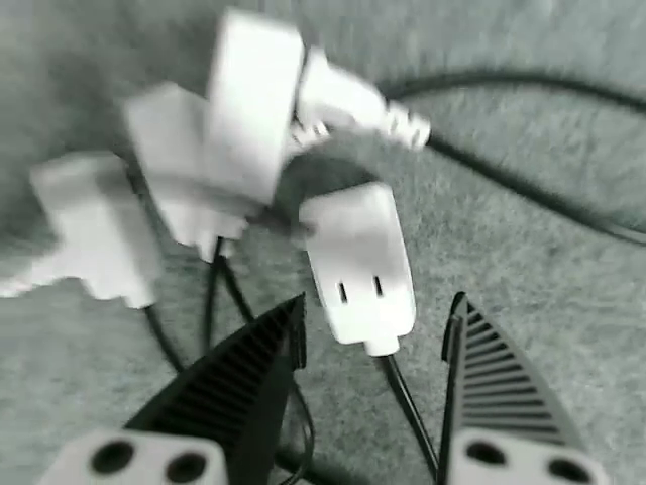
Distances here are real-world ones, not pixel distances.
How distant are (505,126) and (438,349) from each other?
77 mm

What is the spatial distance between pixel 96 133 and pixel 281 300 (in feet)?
0.309

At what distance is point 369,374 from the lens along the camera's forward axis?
0.549ft

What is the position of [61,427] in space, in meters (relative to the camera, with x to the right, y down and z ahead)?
(-0.117, 0.083, 0.205)

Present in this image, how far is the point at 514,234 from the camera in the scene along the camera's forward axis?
0.488 ft

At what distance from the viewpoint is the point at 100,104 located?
6.72 inches

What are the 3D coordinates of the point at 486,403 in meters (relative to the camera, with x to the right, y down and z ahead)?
(0.030, 0.029, 0.083)

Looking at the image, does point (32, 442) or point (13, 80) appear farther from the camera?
point (32, 442)

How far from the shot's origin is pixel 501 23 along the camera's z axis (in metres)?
0.139

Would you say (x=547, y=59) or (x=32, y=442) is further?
(x=32, y=442)

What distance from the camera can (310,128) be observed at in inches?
5.56

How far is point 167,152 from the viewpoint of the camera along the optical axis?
138 millimetres

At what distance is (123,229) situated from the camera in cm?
15.7

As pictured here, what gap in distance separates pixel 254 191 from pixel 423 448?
0.110 meters

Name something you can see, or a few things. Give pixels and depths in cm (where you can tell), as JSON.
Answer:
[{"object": "grey bench", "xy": [564, 254], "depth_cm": 14.7}, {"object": "white outlet socket", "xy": [361, 266], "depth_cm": 14.0}, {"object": "black cord", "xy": [405, 399]}]

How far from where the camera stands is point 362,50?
148 millimetres

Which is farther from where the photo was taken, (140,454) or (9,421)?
(9,421)

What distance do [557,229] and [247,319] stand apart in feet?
0.367
